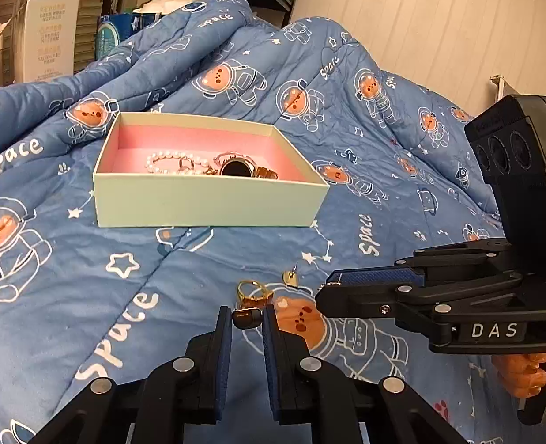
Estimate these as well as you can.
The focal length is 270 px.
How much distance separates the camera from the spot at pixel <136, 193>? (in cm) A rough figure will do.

About 18cm

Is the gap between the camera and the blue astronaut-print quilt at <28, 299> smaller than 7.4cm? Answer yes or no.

No

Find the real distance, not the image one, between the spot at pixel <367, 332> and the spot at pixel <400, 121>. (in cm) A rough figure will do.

About 53cm

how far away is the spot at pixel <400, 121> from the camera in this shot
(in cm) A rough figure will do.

About 54cm

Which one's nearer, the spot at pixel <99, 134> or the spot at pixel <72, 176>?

The spot at pixel <72, 176>

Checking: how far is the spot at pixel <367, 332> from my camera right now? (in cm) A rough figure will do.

About 18cm

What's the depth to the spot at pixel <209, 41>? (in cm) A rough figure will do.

About 37cm

